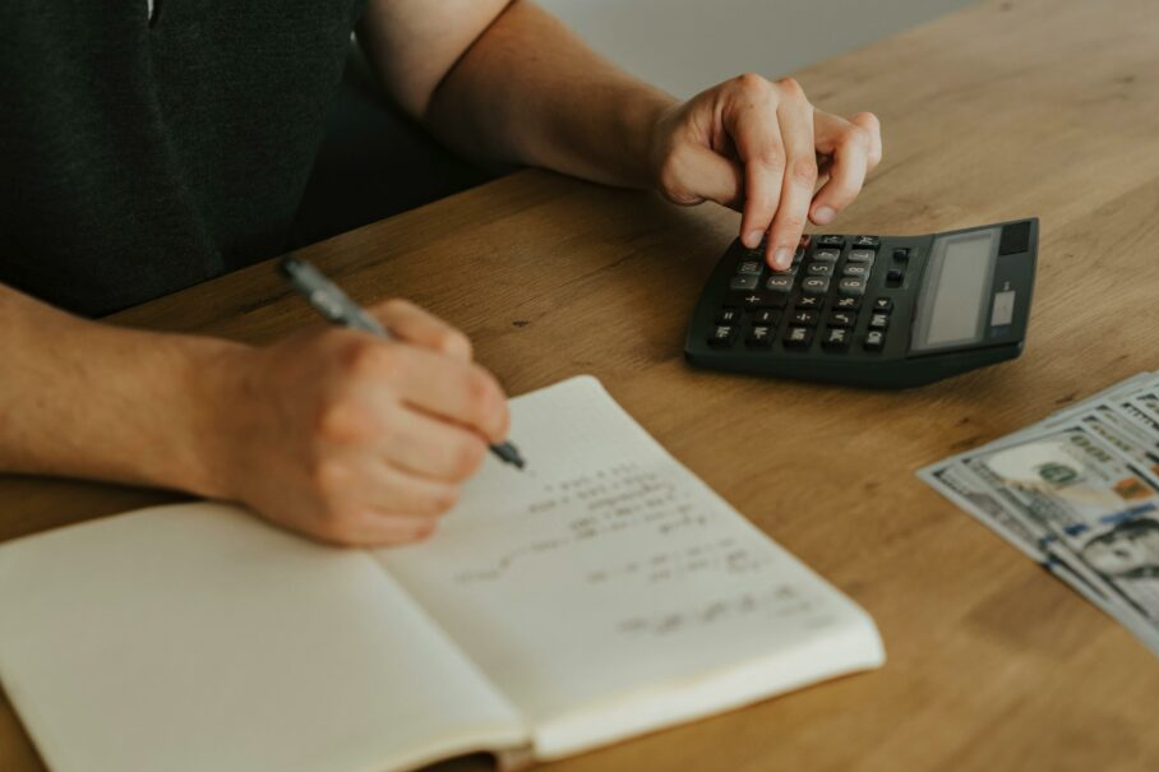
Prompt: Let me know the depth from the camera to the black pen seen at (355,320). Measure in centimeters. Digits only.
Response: 73.6

